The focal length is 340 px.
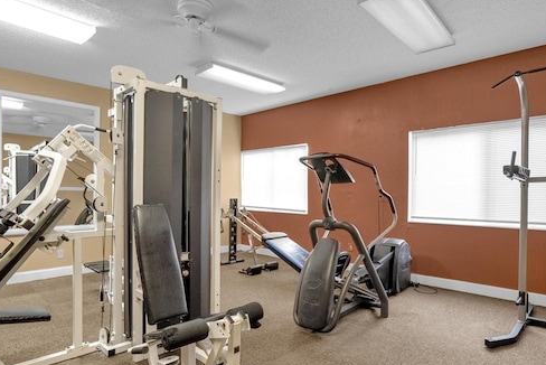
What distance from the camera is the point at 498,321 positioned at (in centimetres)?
286

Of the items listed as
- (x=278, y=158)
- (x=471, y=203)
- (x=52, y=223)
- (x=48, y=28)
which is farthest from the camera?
(x=278, y=158)

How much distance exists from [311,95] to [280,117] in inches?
35.7

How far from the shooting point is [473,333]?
265 cm

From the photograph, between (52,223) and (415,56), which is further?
(415,56)

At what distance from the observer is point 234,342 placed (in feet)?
5.00

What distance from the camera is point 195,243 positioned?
224cm

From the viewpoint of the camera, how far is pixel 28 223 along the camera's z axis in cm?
213

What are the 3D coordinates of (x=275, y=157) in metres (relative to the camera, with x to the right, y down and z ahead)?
(0.06, -0.45, 6.19)

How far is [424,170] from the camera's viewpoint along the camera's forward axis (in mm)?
4212

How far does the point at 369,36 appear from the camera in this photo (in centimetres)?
318

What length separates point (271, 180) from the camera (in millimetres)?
6278

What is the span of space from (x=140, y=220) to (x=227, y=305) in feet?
6.20

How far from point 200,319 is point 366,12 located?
8.47ft

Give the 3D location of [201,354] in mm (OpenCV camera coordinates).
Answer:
(-452, 1103, 2154)

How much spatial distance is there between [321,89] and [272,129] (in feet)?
4.92

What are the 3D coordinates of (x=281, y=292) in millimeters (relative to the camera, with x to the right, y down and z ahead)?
(103, 1280, 3864)

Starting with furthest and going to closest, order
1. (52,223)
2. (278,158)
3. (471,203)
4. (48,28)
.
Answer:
(278,158), (471,203), (48,28), (52,223)

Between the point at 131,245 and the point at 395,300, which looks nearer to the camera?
the point at 131,245

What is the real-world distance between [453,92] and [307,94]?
2096 millimetres

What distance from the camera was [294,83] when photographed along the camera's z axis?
4.66 meters

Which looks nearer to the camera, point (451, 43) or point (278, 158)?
point (451, 43)

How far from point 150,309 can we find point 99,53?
3159 millimetres
